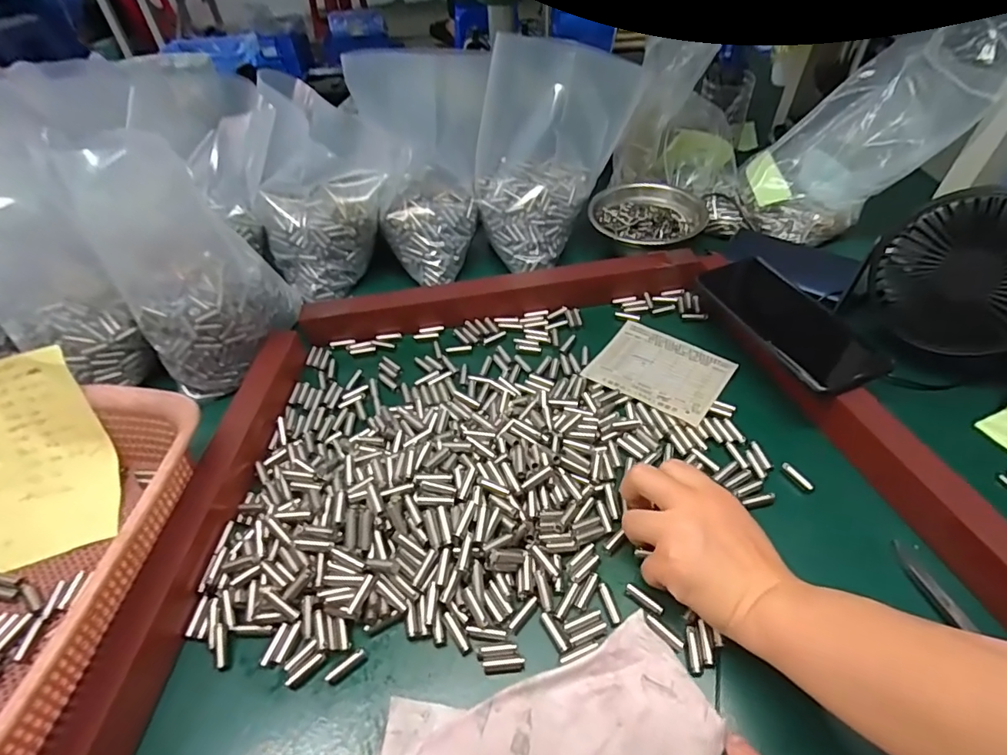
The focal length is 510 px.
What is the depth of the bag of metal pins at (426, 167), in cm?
52.4
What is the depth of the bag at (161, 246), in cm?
44.5
